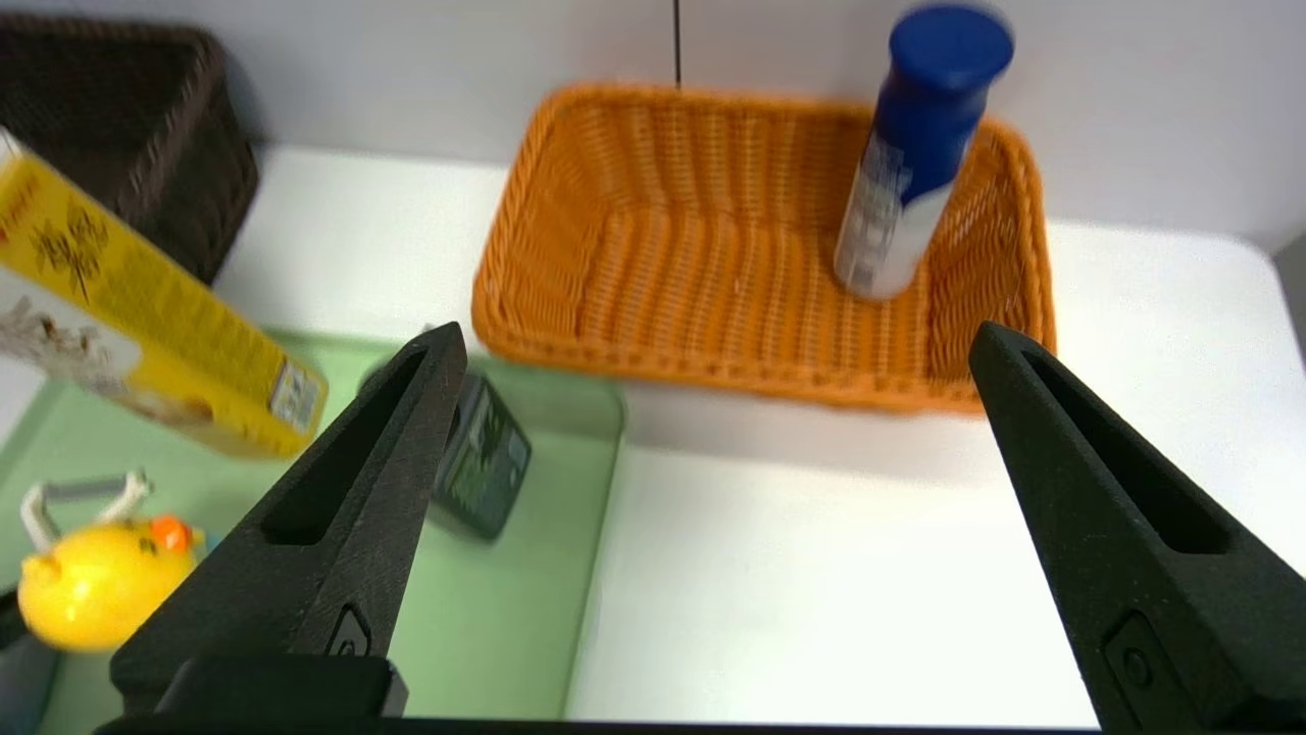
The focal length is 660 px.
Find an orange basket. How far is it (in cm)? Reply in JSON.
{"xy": [655, 279], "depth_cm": 44.3}
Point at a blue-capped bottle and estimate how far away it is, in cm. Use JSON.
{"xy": [950, 42], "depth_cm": 27.2}
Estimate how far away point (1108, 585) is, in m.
0.08
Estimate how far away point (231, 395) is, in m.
0.34
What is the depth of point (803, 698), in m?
0.34
